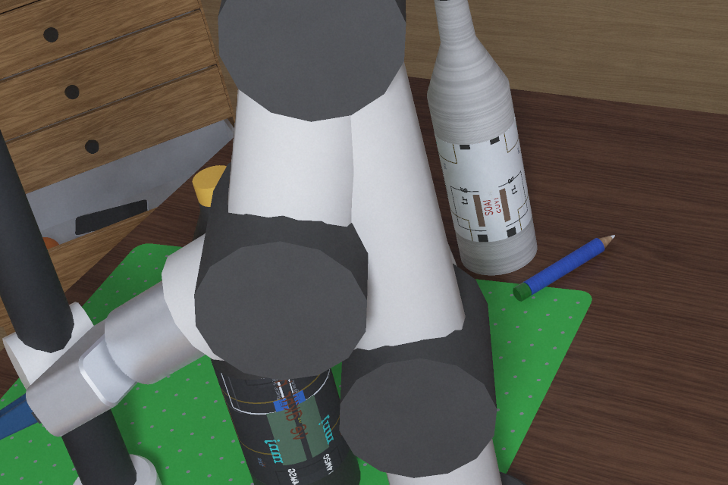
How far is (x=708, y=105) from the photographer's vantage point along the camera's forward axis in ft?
10.109

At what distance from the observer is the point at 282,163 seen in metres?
0.862

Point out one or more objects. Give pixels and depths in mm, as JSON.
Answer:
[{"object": "marker", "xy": [561, 267], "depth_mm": 1385}]

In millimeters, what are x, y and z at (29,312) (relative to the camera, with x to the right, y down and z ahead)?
(-250, 52, 1100)

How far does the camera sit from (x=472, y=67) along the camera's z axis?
1307 millimetres

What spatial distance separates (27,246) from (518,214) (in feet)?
1.655

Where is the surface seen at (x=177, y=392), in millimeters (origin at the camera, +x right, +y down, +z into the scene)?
(-174, 140, 1373)

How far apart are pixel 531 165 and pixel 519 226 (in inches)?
7.13

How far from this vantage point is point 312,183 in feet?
2.846

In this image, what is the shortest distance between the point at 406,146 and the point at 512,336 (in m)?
0.482

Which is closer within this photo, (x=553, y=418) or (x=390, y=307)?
(x=390, y=307)

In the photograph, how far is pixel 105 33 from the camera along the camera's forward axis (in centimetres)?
276.3

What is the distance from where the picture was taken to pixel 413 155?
900 mm

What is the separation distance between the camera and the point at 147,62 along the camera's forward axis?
2821 millimetres

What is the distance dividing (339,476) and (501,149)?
0.346m

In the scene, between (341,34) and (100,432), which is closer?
(341,34)

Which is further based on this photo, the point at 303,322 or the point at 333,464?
the point at 333,464

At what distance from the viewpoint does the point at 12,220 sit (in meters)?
1.053
